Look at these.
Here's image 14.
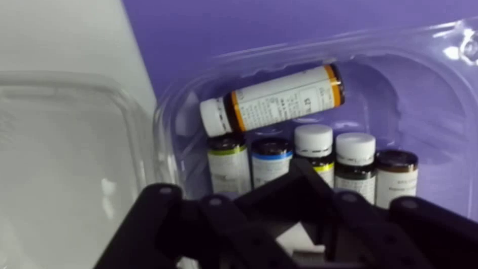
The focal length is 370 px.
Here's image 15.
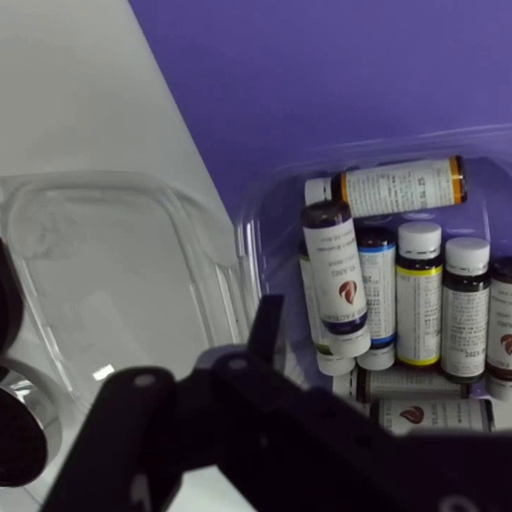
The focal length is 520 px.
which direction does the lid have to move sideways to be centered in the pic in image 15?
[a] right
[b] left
a
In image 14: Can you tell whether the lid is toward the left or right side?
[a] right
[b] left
a
